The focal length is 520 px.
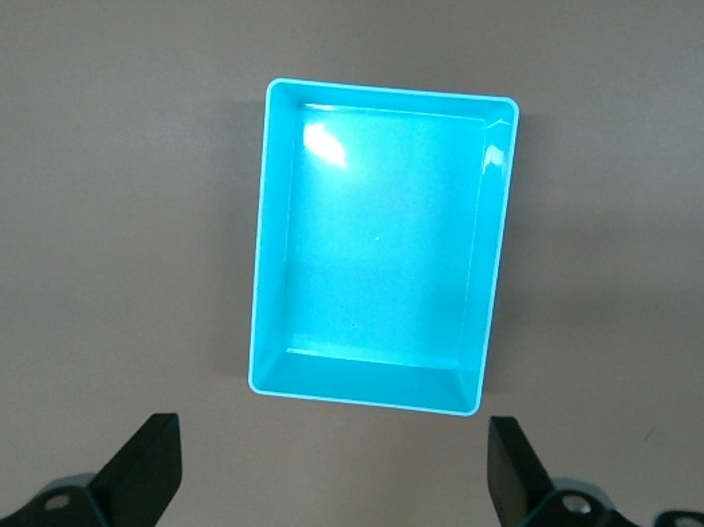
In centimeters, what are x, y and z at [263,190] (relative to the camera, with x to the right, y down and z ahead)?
(-8.7, -7.3, 51.9)

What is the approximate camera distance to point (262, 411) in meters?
0.663

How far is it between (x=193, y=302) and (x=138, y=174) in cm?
16.6

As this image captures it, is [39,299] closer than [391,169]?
No

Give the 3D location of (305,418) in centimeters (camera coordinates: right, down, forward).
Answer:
(-5.8, 19.4, 66.1)

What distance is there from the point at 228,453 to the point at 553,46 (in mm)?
626

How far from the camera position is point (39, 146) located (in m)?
0.621

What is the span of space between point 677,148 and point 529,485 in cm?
59.6

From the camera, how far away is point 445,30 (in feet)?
1.870

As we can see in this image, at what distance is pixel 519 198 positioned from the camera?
1.960 ft

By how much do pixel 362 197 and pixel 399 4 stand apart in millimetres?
218

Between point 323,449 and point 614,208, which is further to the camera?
point 323,449

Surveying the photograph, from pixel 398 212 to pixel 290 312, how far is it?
0.177m

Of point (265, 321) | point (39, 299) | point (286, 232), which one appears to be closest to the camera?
point (265, 321)

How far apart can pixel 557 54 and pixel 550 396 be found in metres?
0.403

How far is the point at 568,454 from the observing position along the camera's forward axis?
0.649m

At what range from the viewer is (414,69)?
22.81 inches

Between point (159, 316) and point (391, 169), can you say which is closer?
point (391, 169)

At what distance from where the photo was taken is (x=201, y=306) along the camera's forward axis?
0.644 metres

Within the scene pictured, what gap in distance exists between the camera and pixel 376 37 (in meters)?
0.576

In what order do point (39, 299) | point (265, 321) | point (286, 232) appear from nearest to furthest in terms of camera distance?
point (265, 321) < point (286, 232) < point (39, 299)

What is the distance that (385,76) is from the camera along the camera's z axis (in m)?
0.583

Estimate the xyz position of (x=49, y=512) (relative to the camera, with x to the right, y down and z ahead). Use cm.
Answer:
(-5.9, 4.9, 10.4)
